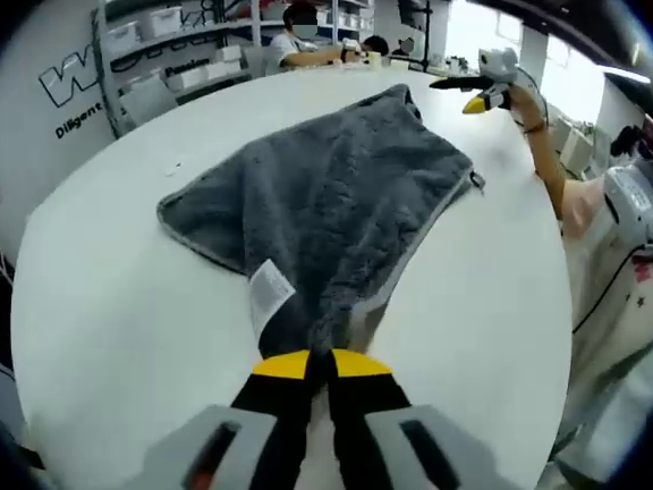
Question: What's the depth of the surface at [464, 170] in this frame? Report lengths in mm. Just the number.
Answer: 284

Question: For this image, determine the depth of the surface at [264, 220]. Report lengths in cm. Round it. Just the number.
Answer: 21

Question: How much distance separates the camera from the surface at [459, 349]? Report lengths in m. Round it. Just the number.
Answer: 0.15

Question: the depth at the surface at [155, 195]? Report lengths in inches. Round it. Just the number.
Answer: 12

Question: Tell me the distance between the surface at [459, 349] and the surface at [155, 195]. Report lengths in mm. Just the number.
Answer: 418

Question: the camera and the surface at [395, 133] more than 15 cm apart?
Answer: Yes.

